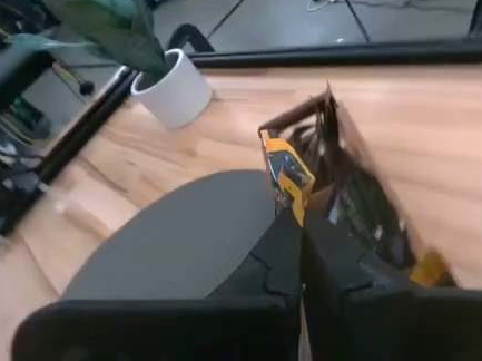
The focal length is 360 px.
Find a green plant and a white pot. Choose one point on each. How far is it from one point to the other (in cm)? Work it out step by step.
Green plant: at (108, 17), depth ~ 40.8 cm
White pot: at (175, 99), depth ~ 49.6 cm
Offset across the image ~ 9.7 cm
Depth offset = 49.6 - 40.8 = 8.8 cm
Straight-line distance = sqrt(offset across the image**2 + depth offset**2) = sqrt(9.7**2 + 8.8**2) = 13.1 cm
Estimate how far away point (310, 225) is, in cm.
9.1
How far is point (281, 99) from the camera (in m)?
0.443
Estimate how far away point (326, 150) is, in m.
0.241
